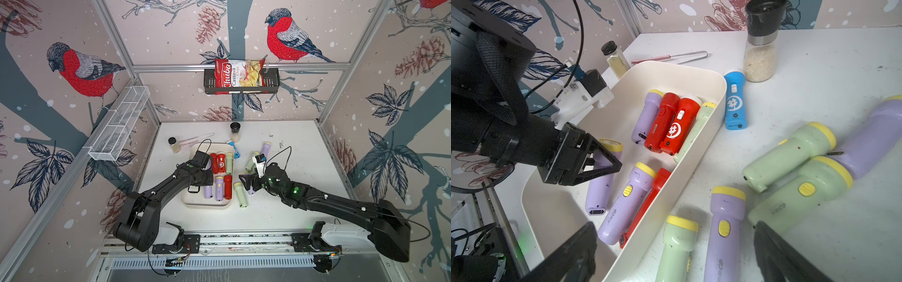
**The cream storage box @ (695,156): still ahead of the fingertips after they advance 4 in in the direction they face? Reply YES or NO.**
YES.

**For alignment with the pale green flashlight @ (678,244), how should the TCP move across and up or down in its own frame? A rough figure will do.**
Right: 0 in; down: 4 in.

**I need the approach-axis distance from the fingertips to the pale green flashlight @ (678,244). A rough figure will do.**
Approximately 2 in.

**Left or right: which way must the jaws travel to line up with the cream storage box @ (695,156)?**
Right.

